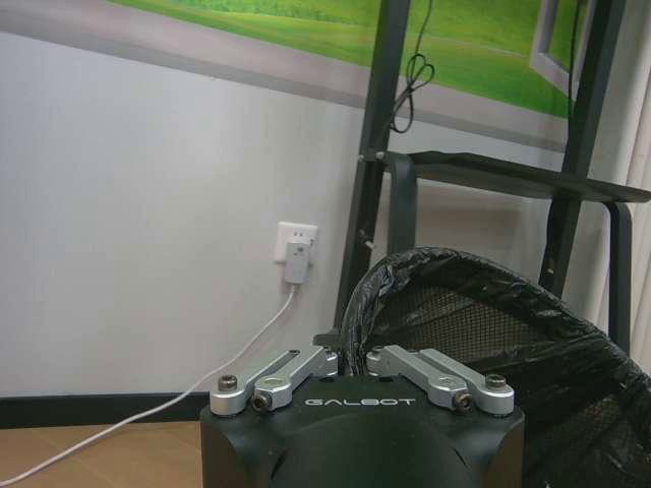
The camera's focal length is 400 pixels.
The point at (x=13, y=293) appears at a camera distance of 69.7 centimeters.
From the viewpoint of this photo, the point at (x=433, y=401) is 14.6 centimeters away.
In this image, the depth of the point at (x=189, y=258) is roughly 78.0 centimeters.
The estimated depth of the point at (x=85, y=250) from the camera is 72.1 centimeters.
Measured from the camera, the point at (x=270, y=136) is 78.9 centimeters away.
Between the point at (x=581, y=439) and the point at (x=548, y=138), the nearer to the camera turns out to be the point at (x=581, y=439).
